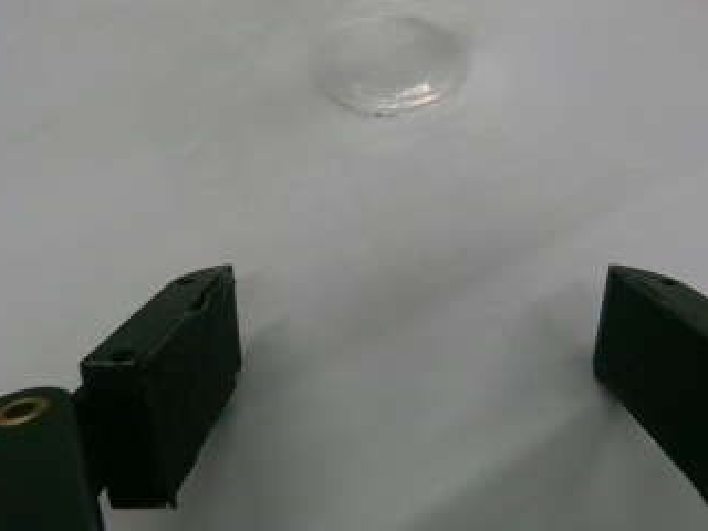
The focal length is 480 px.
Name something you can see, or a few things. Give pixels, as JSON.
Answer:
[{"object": "empty clear plastic cup", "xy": [394, 60]}]

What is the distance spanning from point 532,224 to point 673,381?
60mm

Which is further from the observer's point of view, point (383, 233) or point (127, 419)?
point (383, 233)

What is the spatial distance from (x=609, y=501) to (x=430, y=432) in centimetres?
3.6

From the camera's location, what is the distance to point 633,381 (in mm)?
78

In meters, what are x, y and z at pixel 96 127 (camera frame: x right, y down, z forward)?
(-0.077, -0.041, 0.145)

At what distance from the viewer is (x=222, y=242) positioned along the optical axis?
0.123 metres

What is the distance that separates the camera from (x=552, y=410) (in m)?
0.099

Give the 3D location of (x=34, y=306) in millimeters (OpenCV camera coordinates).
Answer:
(-76, 10, 117)

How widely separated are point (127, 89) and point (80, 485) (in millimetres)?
137

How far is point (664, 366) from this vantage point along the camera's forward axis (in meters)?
0.069

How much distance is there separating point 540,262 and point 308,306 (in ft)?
0.189

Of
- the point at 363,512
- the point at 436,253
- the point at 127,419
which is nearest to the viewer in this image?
the point at 127,419

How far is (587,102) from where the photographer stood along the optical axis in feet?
0.465

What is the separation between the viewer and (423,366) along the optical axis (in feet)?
0.345

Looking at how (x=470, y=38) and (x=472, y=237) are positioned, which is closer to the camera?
(x=472, y=237)

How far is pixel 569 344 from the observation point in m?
0.106

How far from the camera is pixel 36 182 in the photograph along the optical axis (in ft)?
0.446
